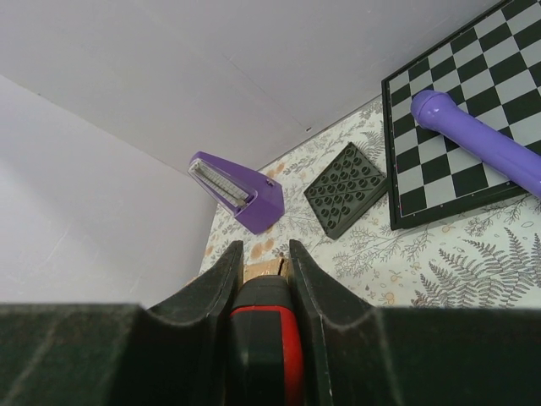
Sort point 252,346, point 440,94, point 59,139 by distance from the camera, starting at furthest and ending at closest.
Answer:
1. point 59,139
2. point 440,94
3. point 252,346

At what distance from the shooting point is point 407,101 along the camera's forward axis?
0.526 meters

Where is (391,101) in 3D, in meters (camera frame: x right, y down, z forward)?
(0.204, -0.178, 0.558)

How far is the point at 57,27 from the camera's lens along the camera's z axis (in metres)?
0.643

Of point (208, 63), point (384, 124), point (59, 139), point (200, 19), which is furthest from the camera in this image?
point (59, 139)

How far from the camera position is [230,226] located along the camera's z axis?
859mm

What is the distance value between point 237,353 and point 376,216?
0.454m

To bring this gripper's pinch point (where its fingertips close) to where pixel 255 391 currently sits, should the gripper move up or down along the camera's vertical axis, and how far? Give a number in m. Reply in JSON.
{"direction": "down", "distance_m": 0.019}

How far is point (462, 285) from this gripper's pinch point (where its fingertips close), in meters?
0.304

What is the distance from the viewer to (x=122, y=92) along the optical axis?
0.759 metres

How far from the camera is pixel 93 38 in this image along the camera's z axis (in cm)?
65.0

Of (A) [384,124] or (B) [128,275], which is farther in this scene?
(B) [128,275]

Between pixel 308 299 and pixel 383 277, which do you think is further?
pixel 383 277

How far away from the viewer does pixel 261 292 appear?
10.0cm

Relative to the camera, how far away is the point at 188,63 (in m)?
0.668

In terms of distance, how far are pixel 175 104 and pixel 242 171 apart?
241 mm

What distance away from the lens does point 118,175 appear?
0.861 meters

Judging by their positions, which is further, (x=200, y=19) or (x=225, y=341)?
(x=200, y=19)

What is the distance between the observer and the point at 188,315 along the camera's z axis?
71 mm

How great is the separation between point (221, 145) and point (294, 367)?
0.822 metres

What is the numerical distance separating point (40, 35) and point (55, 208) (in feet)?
1.176

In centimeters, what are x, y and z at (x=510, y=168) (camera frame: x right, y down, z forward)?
(23.9, -3.8, 32.8)

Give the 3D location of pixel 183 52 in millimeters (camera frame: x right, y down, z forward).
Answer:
(-170, -302, 645)

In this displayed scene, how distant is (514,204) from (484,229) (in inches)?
1.54

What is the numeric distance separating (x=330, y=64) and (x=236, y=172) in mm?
274

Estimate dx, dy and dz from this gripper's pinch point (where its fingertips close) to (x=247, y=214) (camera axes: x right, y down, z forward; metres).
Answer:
(-0.047, -0.003, 0.536)

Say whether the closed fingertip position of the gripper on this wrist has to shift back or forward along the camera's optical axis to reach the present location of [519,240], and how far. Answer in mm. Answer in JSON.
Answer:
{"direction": "forward", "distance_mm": 186}
